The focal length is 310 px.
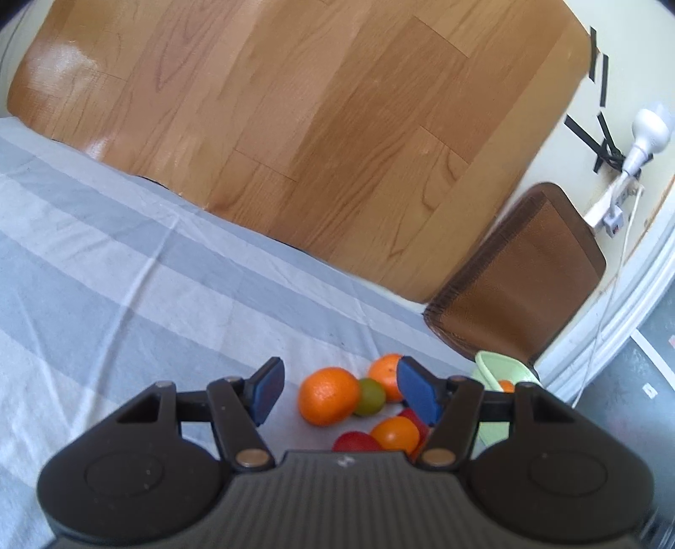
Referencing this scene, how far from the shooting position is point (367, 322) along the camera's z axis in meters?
0.344

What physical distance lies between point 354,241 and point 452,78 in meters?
0.256

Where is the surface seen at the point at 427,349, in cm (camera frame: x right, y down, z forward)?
(10.3, 7.4, 38.2)

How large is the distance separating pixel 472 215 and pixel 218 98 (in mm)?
370

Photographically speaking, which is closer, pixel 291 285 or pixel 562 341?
pixel 291 285

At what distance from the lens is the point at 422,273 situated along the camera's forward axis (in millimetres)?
463

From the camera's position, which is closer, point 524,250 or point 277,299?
point 277,299

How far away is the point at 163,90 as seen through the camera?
26.8cm

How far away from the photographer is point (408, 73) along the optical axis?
30.4 centimetres

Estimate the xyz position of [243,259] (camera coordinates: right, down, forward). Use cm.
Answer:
(-9.9, -3.0, 29.4)

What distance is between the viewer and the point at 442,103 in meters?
0.328

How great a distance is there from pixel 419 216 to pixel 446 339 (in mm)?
187

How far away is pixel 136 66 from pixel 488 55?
0.440 meters

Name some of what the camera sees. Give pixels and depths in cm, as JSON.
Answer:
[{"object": "wood panel", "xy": [304, 127], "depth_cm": 32.7}, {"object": "desk", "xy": [106, 275], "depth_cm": 16.1}]

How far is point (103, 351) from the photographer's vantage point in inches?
4.94

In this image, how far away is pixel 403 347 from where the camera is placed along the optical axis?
0.344 m

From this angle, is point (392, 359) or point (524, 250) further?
point (524, 250)

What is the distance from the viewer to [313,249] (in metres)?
0.415
